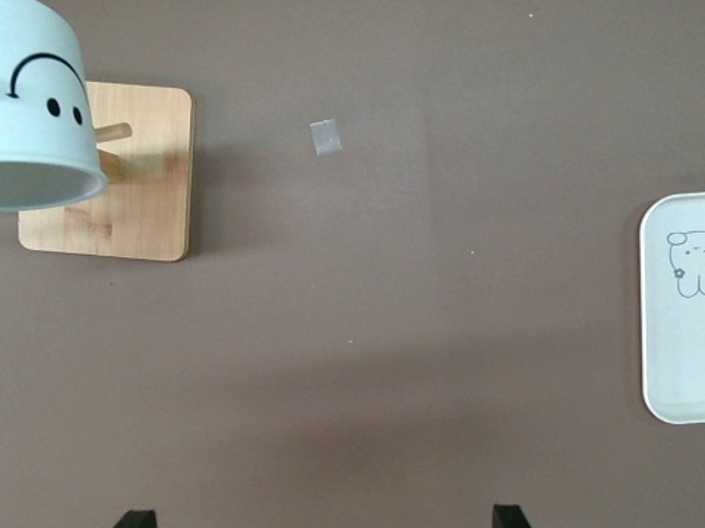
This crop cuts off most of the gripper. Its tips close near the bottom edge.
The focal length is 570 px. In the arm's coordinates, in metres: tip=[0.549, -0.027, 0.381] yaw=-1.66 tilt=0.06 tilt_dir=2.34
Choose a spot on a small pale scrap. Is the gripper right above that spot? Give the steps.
Small pale scrap: at (325, 135)
Going straight down, the gripper lands at: (369, 318)
Offset right in the picture ~ -0.038 m
Offset up in the picture ~ 0.172 m
Picture right, in the arm's axes = (cos(yaw), sin(yaw)) = (cos(-1.66), sin(-1.66)) = (-0.089, -0.996)
Picture up, in the arm's axes = (-sin(yaw), cos(yaw)) = (0.996, -0.089)
Move = offset right * picture right + offset up * picture up = -0.038 * (-0.089, -0.996) + 0.172 * (0.996, -0.089) = (0.175, 0.023) m
New position = tip + move = (0.549, -0.027) + (0.175, 0.023) = (0.724, -0.004) m
Length of the move = sqrt(0.175**2 + 0.023**2) = 0.177 m
Lined up (within 0.02 m)? 0.177 >= 0.02, so no
